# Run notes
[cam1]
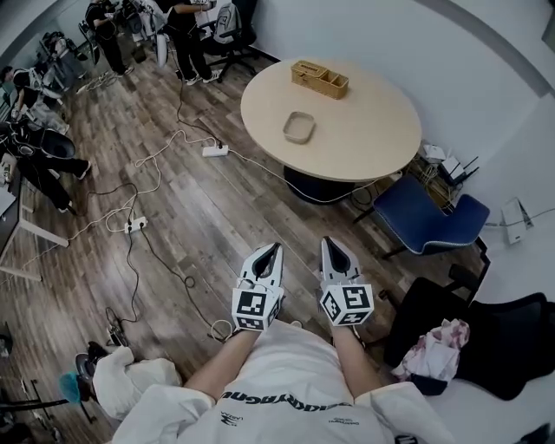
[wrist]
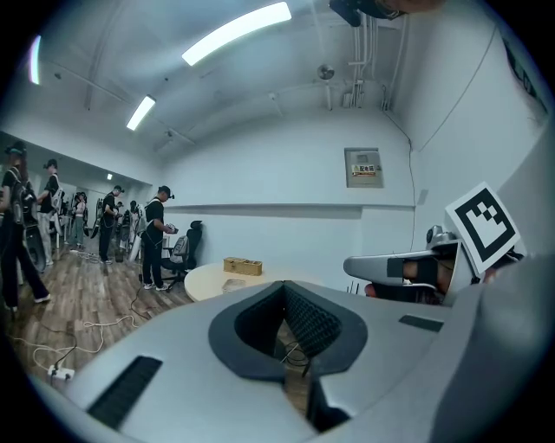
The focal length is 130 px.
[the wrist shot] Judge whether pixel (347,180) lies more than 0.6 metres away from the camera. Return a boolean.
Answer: true
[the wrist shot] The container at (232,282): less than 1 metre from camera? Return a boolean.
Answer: true
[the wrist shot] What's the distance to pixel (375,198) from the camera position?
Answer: 1.34 metres
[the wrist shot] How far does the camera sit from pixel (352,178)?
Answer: 1.46 metres
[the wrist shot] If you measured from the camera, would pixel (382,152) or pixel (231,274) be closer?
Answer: pixel (231,274)
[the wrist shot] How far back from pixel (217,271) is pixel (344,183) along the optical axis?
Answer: 0.54 metres
